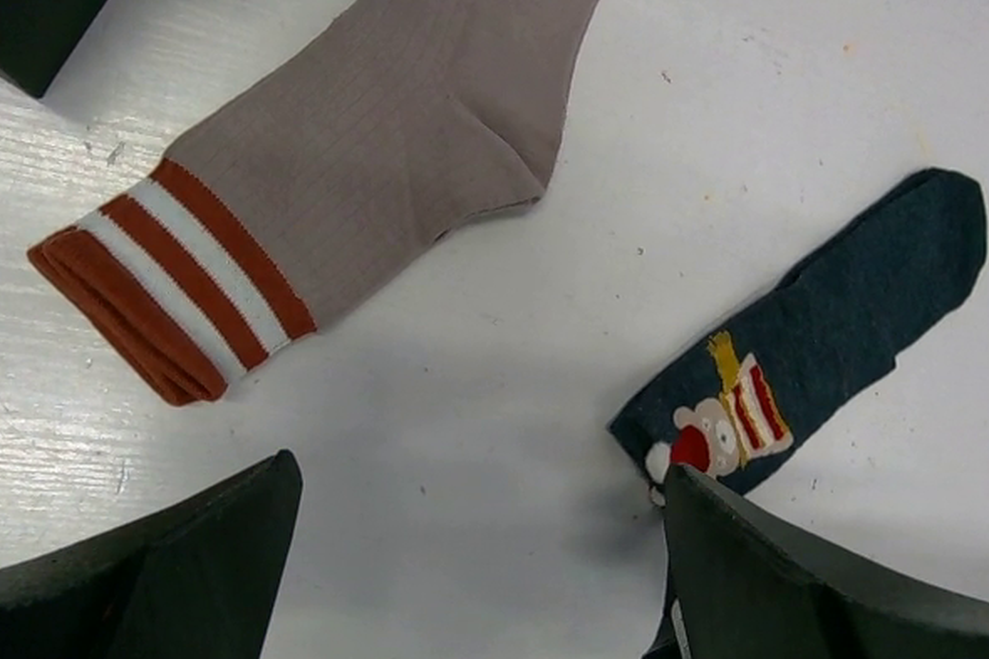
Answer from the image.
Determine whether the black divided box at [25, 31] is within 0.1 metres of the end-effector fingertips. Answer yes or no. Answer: No
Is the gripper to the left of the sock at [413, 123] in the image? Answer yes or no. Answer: No
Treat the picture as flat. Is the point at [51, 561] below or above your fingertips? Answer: Below
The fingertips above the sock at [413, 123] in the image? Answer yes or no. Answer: No
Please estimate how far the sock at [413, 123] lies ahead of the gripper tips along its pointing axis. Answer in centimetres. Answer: 14.6 centimetres
